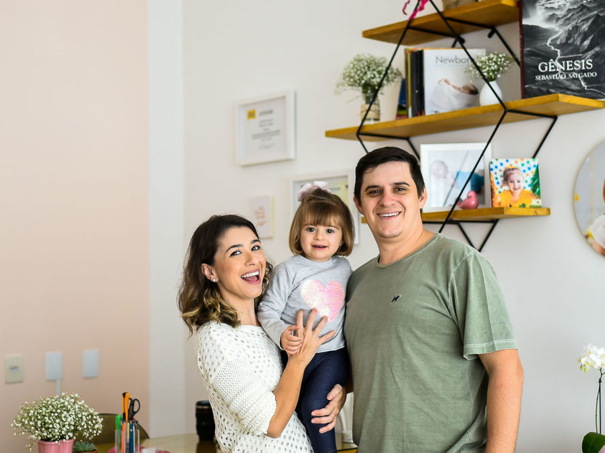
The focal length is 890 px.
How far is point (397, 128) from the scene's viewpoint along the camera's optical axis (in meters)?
2.89

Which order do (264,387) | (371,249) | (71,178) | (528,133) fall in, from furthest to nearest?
(71,178) > (371,249) > (528,133) > (264,387)

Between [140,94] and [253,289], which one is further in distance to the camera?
[140,94]

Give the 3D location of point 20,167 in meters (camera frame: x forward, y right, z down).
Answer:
(3.71, -1.19, -0.25)

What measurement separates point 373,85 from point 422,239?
40.6 inches

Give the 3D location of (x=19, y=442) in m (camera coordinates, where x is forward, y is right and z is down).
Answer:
(3.63, -1.16, 0.89)

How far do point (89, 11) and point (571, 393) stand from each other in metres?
2.61

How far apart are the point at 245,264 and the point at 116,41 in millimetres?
2232

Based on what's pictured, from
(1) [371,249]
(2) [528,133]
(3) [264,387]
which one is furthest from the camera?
(1) [371,249]

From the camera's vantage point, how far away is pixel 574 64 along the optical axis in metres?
2.55

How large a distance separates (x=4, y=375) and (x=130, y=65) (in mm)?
1481

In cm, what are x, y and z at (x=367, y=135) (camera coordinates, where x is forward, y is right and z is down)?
(309, 23, -32)

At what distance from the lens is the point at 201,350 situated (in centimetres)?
207

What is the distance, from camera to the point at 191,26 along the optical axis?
4107 mm

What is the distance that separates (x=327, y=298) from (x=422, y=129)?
95cm

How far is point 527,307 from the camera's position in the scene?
275 cm

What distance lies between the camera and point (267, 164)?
3714mm

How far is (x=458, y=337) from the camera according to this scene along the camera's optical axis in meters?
2.00

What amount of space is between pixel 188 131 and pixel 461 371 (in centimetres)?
242

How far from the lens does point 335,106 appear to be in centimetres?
341

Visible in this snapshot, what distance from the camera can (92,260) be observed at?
3.90 m

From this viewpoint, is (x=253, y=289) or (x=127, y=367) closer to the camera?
(x=253, y=289)

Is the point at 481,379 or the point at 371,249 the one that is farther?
the point at 371,249
